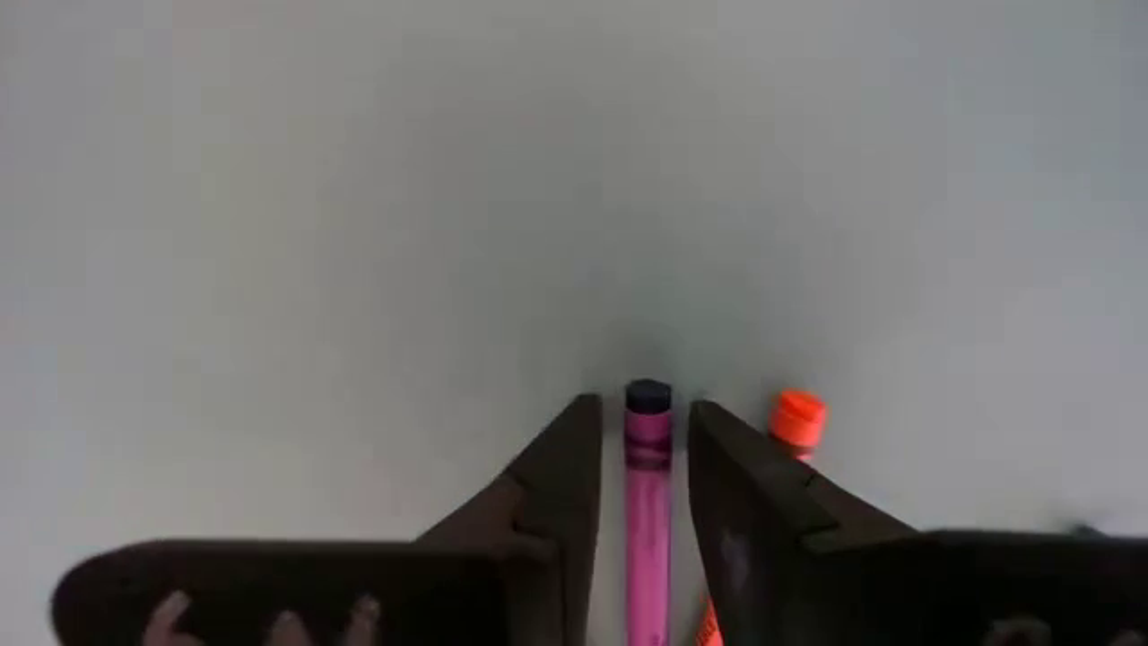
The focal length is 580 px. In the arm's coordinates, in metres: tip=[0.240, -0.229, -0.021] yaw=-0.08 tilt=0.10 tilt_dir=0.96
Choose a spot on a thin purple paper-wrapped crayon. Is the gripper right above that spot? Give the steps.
Thin purple paper-wrapped crayon: at (648, 494)
Going straight down, the gripper lands at: (638, 420)
Gap right in the image: about 0.001 m
Gap up in the image: about -0.008 m
Image right, in the arm's axes = (cos(yaw), sin(yaw)) = (cos(-0.08), sin(-0.08)) = (0.997, -0.080)
Image up, in the arm's axes = (-sin(yaw), cos(yaw)) = (0.080, 0.997)
Move = gap right * image right + gap up * image up = 0.001 * (0.997, -0.080) + (-0.008) * (0.080, 0.997) = (0.000, -0.008) m
New position = tip + move = (0.240, -0.229) + (0.000, -0.008) = (0.240, -0.237) m
Distance to move = sqrt(0.000^2 + (-0.008)^2) = 0.008 m
Lined up (within 0.02 m)? 0.008 < 0.02, so yes
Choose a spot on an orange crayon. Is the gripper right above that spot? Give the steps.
Orange crayon: at (788, 426)
Going straight down, the gripper lands at: (638, 420)
Gap right in the image: about 0.024 m
Gap up in the image: about 0.005 m
Image right, in the arm's axes = (cos(yaw), sin(yaw)) = (cos(-0.08), sin(-0.08)) = (0.997, -0.080)
Image up, in the arm's axes = (-sin(yaw), cos(yaw)) = (0.080, 0.997)
Move = gap right * image right + gap up * image up = 0.024 * (0.997, -0.080) + 0.005 * (0.080, 0.997) = (0.024, 0.003) m
New position = tip + move = (0.240, -0.229) + (0.024, 0.003) = (0.264, -0.226) m
Distance to move = sqrt(0.024^2 + 0.003^2) = 0.024 m
Lined up (within 0.02 m)? 0.024 >= 0.02, so no
